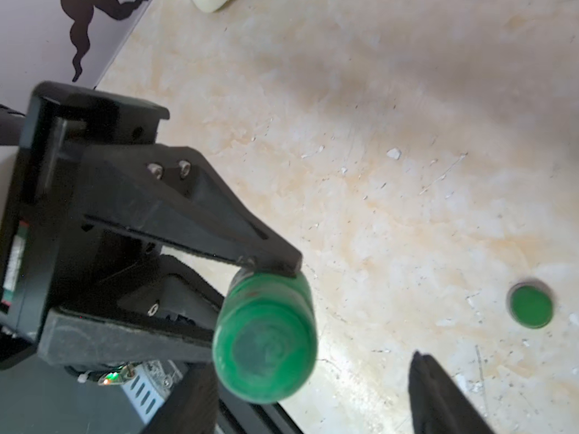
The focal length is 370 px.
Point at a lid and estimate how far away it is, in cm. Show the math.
Location: (264, 345)
Endpoints: (214, 334), (317, 339)
Apparent size = √((317 - 214)² + (339 - 334)²) = 103 px
Real size ≈ 3.3 cm
Distance = focal length × real size / apparent size = 370 × 3.3 / 103 = 11.9 cm
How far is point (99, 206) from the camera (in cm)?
12.5
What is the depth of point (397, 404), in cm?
33.6
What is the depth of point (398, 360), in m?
0.343
